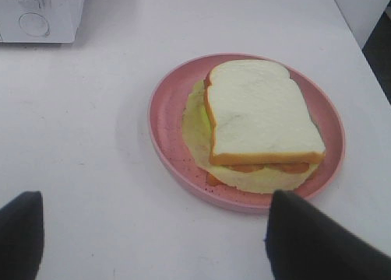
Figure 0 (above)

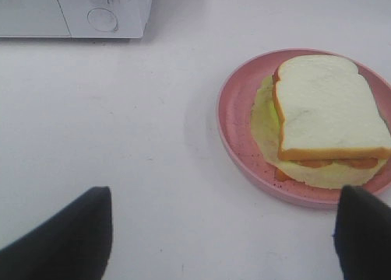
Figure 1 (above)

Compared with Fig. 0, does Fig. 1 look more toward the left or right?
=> left
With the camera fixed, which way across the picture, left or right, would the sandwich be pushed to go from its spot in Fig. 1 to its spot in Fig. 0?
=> left
